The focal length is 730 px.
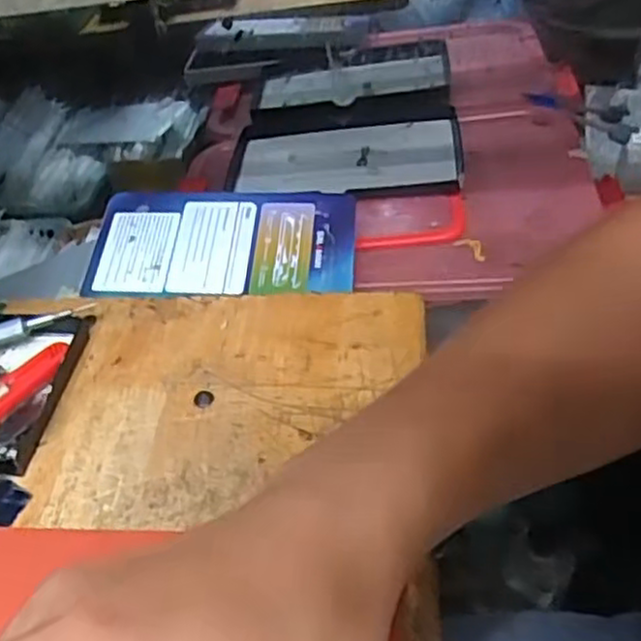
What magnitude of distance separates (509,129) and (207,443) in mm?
370

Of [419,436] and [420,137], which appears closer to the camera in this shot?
[419,436]

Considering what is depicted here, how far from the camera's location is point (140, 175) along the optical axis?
70.7cm

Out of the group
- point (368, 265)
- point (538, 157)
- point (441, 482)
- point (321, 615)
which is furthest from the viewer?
point (538, 157)

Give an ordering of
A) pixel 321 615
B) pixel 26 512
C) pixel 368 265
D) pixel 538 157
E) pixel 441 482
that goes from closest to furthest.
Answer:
pixel 321 615, pixel 441 482, pixel 26 512, pixel 368 265, pixel 538 157

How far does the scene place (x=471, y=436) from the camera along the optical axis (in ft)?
0.832

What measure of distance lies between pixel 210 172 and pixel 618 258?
0.383 meters

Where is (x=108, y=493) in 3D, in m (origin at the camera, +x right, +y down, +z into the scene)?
(-0.105, 0.085, 0.358)

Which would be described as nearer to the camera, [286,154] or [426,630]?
[426,630]

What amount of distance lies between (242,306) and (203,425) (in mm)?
88

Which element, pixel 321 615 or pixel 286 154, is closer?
pixel 321 615

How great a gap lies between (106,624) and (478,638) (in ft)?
1.139

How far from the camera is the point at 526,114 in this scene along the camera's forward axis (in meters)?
0.593

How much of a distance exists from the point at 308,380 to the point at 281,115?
0.308 meters

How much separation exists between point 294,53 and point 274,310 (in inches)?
14.69

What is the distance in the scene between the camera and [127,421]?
0.388 metres

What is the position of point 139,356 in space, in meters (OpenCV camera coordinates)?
(-0.107, 0.021, 0.423)

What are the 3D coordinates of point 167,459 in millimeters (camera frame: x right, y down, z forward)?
(-78, 70, 369)

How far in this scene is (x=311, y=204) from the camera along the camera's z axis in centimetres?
50.4

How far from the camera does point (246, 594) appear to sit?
0.189m

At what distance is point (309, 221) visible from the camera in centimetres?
49.7

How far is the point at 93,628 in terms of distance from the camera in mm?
172

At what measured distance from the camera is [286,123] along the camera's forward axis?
0.619m
